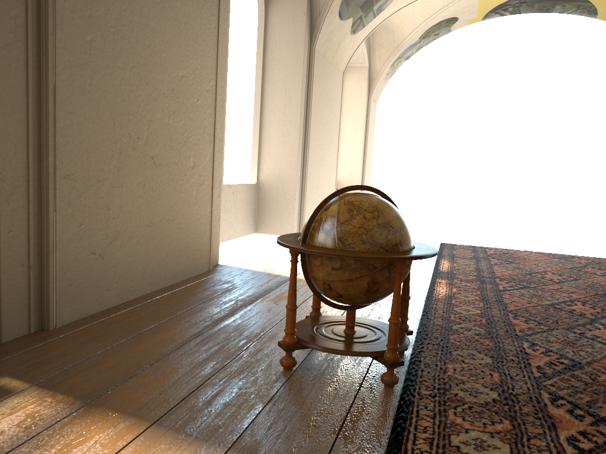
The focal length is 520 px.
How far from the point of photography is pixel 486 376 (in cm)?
407

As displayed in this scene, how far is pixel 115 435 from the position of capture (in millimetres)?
2934

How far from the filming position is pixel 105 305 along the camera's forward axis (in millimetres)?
5338

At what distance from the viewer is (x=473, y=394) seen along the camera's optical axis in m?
3.72

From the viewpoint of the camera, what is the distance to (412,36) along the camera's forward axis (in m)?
17.8

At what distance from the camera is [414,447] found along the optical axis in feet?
9.70

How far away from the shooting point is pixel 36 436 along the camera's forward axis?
9.44 feet

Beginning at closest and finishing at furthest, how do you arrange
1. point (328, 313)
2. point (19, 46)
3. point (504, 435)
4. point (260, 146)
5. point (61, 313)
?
point (504, 435) < point (19, 46) < point (61, 313) < point (328, 313) < point (260, 146)

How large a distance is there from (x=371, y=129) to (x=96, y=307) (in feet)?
53.3

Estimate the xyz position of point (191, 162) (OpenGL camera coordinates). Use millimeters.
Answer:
(-1439, 971, -6769)

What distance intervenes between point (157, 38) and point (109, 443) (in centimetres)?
445

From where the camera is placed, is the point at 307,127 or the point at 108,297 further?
the point at 307,127

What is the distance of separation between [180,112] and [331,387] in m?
4.07

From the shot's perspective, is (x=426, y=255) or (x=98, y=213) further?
(x=98, y=213)

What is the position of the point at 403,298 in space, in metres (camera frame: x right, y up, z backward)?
(0.86, -0.53, -4.50)

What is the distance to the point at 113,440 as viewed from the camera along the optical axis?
9.46ft

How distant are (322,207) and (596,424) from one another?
2342 millimetres

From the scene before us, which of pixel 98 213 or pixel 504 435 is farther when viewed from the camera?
pixel 98 213

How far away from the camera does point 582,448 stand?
3.06 metres

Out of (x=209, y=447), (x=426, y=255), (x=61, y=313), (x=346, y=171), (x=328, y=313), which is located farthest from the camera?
(x=346, y=171)

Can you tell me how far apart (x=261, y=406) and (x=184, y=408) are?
49cm

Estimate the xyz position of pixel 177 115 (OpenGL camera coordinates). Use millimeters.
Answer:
(-1512, 1474, -6338)

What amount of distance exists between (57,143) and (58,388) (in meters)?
2.12
